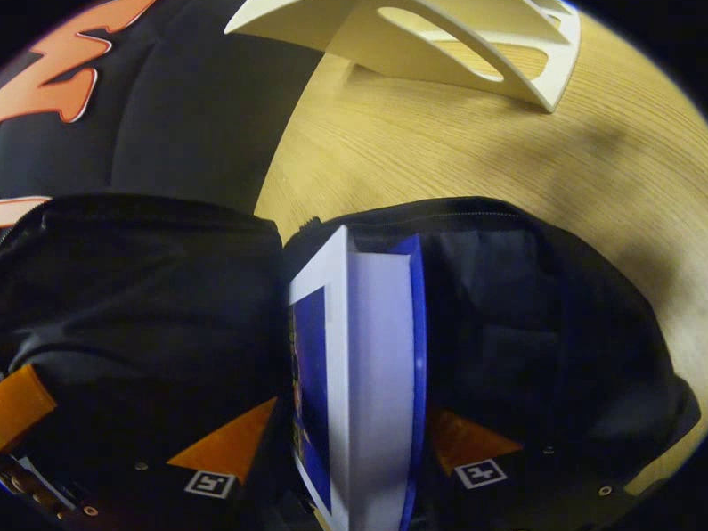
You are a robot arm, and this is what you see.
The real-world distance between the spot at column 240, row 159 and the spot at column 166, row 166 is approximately 0.148 m.
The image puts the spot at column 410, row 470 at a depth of 0.068 m.
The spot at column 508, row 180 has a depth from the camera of 0.150 m.
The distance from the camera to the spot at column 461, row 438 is 0.079 m.
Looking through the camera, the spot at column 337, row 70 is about 0.353 m away.
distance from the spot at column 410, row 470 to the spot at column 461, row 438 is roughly 0.024 m
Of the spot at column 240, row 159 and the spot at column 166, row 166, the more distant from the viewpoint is the spot at column 240, row 159.
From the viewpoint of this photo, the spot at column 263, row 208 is 0.566 m away.
